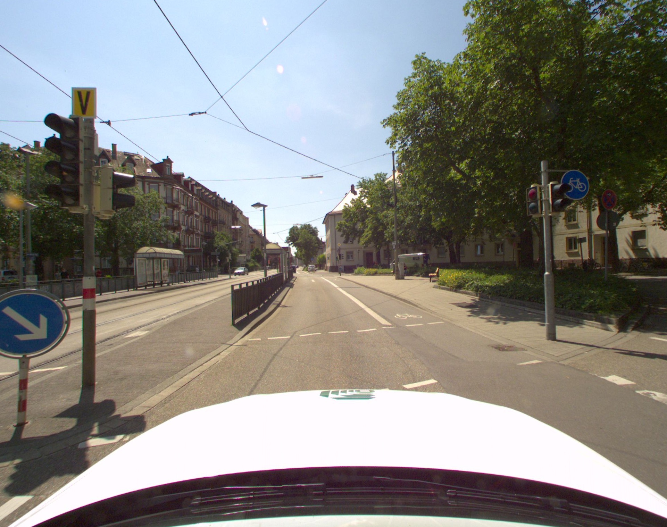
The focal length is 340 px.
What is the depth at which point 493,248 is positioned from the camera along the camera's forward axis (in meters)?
44.9

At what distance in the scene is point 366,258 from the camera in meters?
58.7

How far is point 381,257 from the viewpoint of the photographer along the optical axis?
57.0 meters

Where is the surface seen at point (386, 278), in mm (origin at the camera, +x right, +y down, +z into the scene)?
(4497, 1241, 28240)

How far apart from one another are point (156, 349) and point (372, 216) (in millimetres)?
36355

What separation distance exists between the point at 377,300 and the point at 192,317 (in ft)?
24.9

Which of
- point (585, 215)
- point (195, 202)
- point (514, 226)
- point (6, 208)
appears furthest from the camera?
point (195, 202)

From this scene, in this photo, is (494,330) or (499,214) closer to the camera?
(494,330)

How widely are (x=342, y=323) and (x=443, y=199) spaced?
722 cm

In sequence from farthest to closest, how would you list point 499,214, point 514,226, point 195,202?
point 195,202 → point 499,214 → point 514,226

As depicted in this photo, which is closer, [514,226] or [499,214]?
[514,226]

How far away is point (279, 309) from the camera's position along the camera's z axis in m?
11.8

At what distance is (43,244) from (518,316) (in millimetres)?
37226

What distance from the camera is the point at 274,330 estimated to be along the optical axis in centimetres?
806

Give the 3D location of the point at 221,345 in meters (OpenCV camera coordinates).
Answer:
(-2.15, 1.55, 6.54)

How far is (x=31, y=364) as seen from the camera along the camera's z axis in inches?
224

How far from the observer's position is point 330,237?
6112 centimetres

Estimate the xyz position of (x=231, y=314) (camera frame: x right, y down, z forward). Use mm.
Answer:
(-2941, 1449, 9823)

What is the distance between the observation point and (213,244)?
70.7 metres

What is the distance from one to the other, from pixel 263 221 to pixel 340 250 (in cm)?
4102

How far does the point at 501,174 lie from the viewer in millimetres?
10860

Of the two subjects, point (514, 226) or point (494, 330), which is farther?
point (514, 226)

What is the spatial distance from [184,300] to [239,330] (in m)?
8.75
